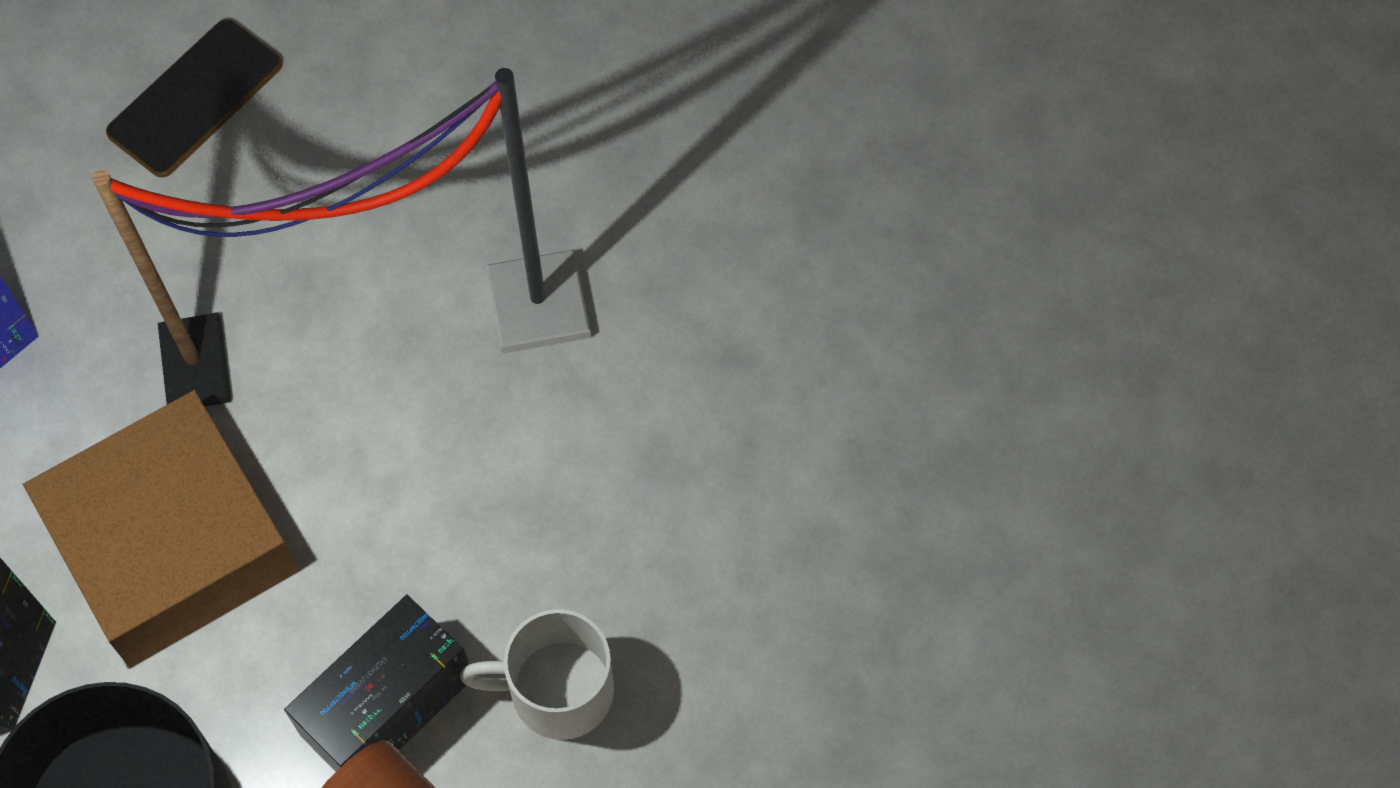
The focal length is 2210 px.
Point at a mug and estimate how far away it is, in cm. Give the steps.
Pixel: (553, 674)
Edges: (509, 639), (609, 708)
Apparent span = √((609 − 509)² + (708 − 639)²) = 121 px
Actual span ≈ 9.5 cm
Distance from the camera = focal length × actual span / apparent span = 2210 × 9.5 / 121 = 173.5 cm
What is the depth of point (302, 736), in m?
1.731
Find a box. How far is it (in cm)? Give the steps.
Pixel: (160, 529)
Edges: (110, 436), (212, 620)
Apparent span = √((212 − 110)² + (620 − 436)²) = 210 px
Actual span ≈ 16.9 cm
Distance from the camera = focal length × actual span / apparent span = 2210 × 16.9 / 210 = 177.9 cm
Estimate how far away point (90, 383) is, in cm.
187.1
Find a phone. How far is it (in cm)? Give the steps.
Pixel: (193, 98)
Edges: (131, 156), (256, 38)
Apparent span = √((256 − 131)² + (156 − 38)²) = 172 px
Actual span ≈ 15.7 cm
Distance from the camera = focal length × actual span / apparent span = 2210 × 15.7 / 172 = 201.7 cm
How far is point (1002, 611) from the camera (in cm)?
179.0
